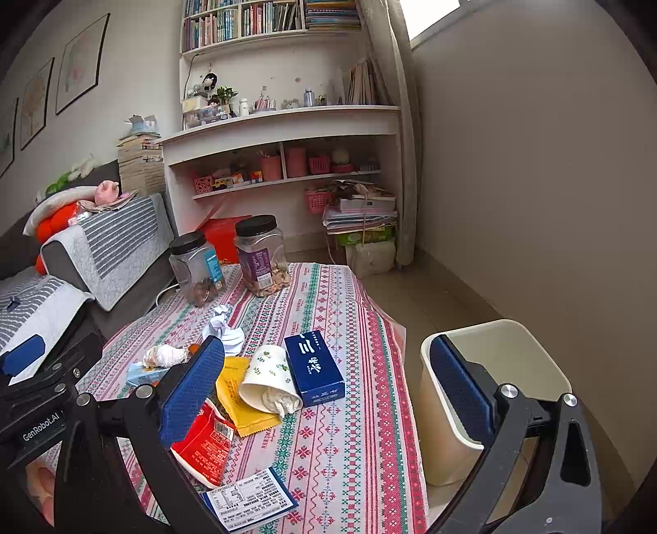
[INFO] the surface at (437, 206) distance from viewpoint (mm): 976
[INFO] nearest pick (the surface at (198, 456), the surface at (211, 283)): surface at (198, 456)
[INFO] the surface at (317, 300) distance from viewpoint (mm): 518
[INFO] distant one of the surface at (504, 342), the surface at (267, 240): surface at (267, 240)
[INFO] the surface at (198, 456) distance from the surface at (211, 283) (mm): 421
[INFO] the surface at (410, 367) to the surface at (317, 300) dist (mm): 362
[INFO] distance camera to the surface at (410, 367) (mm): 653
